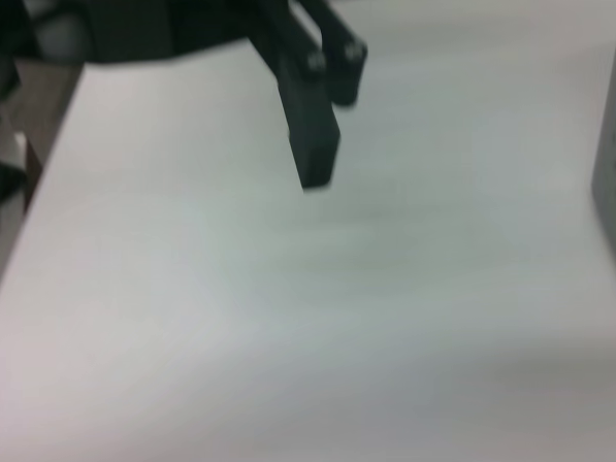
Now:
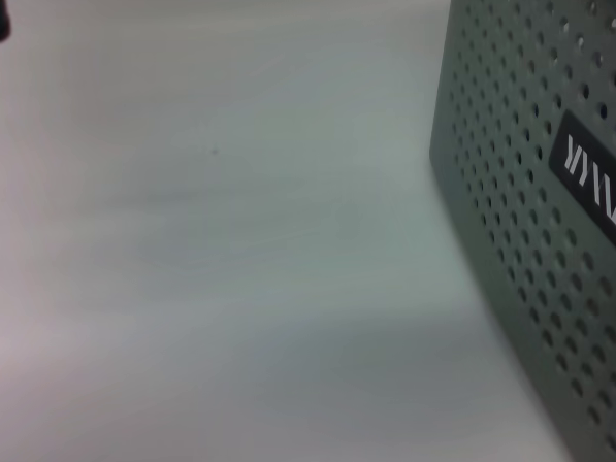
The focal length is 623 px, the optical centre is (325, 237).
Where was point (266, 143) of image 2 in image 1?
[439, 175]
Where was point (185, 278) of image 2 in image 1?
[372, 287]
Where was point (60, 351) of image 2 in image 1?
[279, 338]
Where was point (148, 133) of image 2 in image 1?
[339, 166]
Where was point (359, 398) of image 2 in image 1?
[522, 396]
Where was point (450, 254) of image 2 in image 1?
[609, 277]
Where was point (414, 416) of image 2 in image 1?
[571, 415]
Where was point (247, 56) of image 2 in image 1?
[421, 97]
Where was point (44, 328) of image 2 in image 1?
[267, 320]
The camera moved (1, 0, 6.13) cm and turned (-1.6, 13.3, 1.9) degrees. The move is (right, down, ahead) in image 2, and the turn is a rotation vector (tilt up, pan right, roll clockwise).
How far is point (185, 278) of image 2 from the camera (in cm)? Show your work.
Match in image 1: (372, 287)
Lens distortion: small
Corrected for the turn = (372, 287) rotated by (1.6, -13.3, -1.9) degrees = (228, 271)
Shift in x = 228 - 185 = 43 px
Pixels from centre = 228 - 325 = -97 px
Depth = (focal length * move right - pixels from centre * move ahead) / shift = (623 * 1 - (-97) * 6.13) / 43 = (623 - (-594.61)) / 43 = 1217.61 / 43 = 28.3 cm
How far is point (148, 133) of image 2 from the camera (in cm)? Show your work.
Match in image 1: (339, 166)
Lens distortion: small
Corrected for the turn = (339, 166) rotated by (1.6, -13.3, -1.9) degrees = (189, 148)
Shift in x = 189 - 148 = 41 px
Pixels from centre = 189 - 325 = -136 px
Depth = (focal length * move right - pixels from centre * move ahead) / shift = (623 * 1 - (-136) * 6.13) / 41 = (623 - (-833.68)) / 41 = 1456.68 / 41 = 35.5 cm
